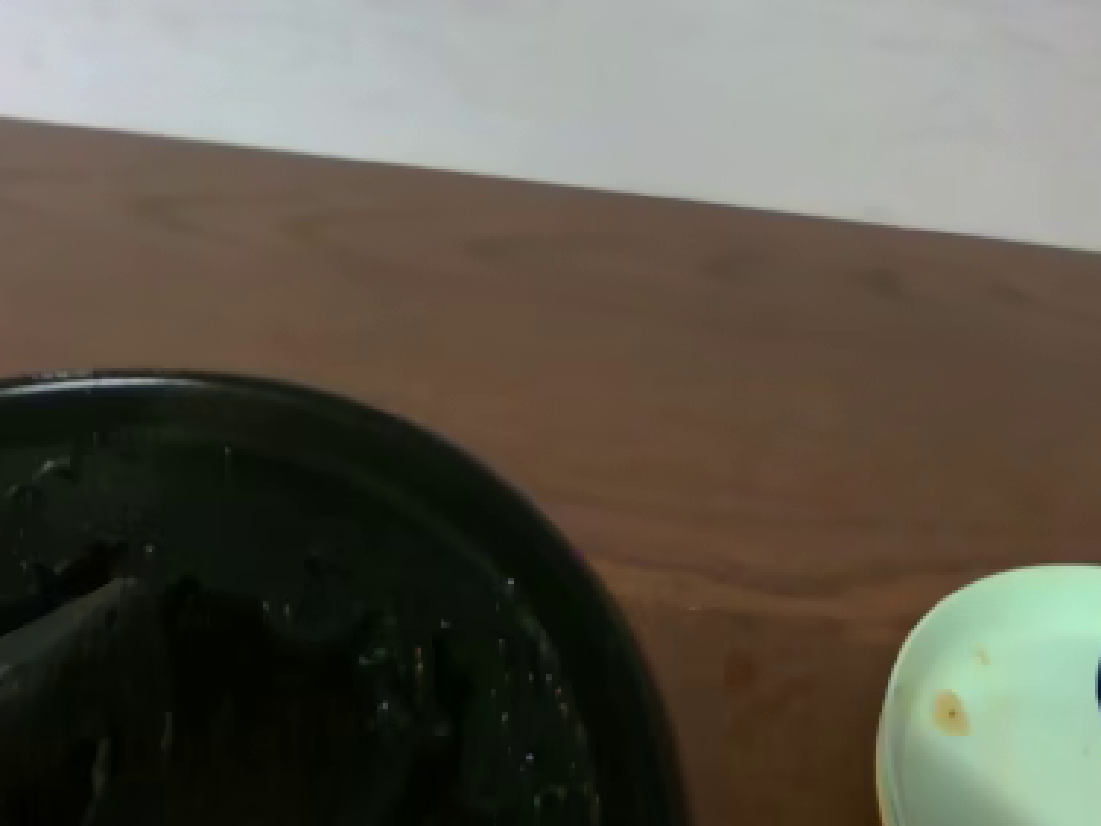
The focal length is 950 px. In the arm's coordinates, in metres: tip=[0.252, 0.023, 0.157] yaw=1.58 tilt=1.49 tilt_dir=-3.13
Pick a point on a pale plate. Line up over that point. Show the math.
Pale plate: at (997, 780)
Where the gripper would land: below the image
Gap right in the image ≈ 0.111 m
Gap up in the image ≈ 0.104 m
Image right, in the arm's axes = (cos(yaw), sin(yaw)) = (cos(1.58), sin(1.58)) = (-0.009, 1.000)
Image up, in the arm's axes = (-sin(yaw), cos(yaw)) = (-1.000, -0.009)
Move = gap right · image right + gap up · image up = 0.111 · (-0.009, 1.000) + 0.104 · (-1.000, -0.009) = (-0.105, 0.110) m
New position = tip + move = (0.252, 0.023) + (-0.105, 0.110) = (0.147, 0.133) m
Distance to move = √((-0.105)² + 0.110²) = 0.152 m
Already lined up (within 0.02 m)? 0.152 ≥ 0.02, so no
